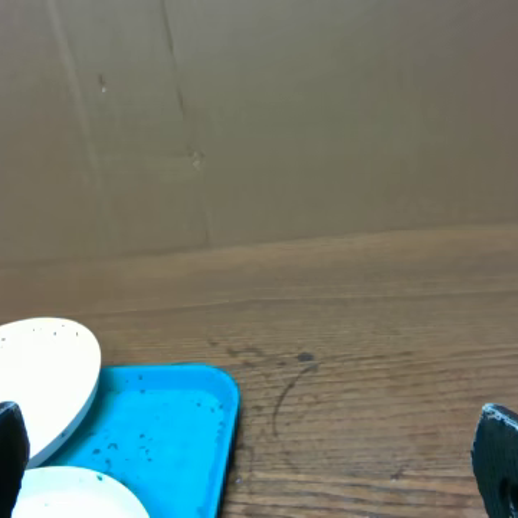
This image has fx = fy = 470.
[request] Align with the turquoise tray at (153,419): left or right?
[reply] left
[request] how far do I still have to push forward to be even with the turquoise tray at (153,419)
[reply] roughly 0.203 meters
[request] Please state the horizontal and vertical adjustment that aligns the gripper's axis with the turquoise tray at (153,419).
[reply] 0.074 meters left, then 0.192 meters down
